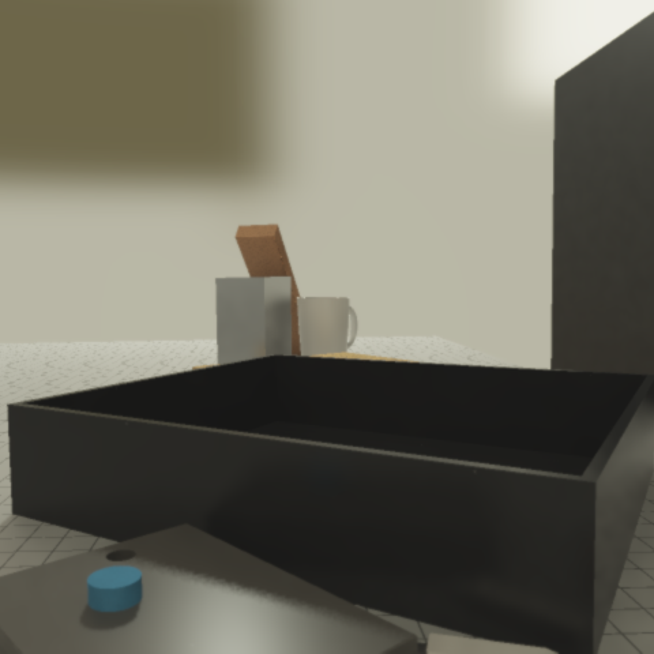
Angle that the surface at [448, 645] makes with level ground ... 0 deg
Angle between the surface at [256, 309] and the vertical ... 0 deg
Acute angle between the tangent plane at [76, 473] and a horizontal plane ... 90 deg
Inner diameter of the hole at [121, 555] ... 0.4 inches
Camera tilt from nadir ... 86 deg
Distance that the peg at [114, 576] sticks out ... 0.3 inches
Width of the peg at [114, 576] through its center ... 0.7 inches
